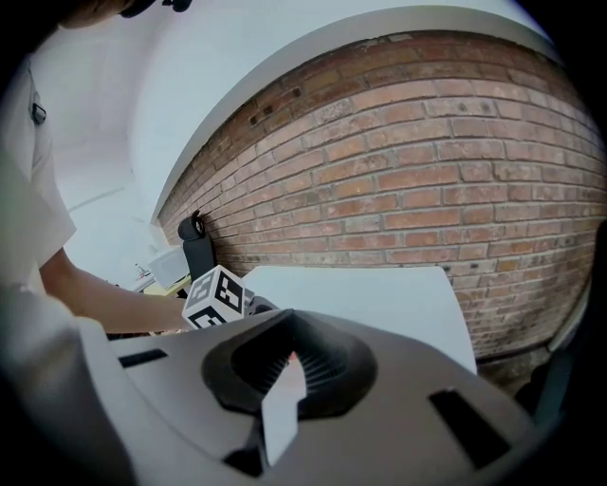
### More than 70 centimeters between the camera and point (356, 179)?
no

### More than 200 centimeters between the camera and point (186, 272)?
no

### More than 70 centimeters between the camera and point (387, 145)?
no

